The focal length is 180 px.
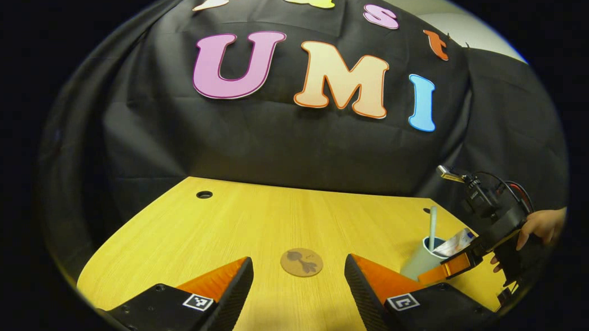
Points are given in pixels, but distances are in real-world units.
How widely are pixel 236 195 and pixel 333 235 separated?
325 millimetres

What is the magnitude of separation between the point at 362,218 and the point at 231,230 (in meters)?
0.38

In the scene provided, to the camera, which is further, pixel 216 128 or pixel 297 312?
pixel 216 128

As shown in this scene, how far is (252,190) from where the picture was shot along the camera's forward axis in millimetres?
599

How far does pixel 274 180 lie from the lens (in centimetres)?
67.0

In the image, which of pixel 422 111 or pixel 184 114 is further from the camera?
pixel 422 111

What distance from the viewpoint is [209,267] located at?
23.9 centimetres

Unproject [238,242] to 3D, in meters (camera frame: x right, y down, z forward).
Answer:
(-0.117, 0.177, 0.325)

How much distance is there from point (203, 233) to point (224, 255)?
0.09 meters

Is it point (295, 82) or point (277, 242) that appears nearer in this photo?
point (277, 242)

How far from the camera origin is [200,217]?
1.278 ft

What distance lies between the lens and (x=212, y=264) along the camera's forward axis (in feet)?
0.81

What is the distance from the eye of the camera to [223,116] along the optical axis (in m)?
0.55

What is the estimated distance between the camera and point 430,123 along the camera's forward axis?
66.4 cm

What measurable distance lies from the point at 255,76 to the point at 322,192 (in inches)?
20.70

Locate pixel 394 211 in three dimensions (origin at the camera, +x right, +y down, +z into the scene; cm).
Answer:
(36.8, 18.7, 56.9)

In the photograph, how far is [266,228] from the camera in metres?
0.39
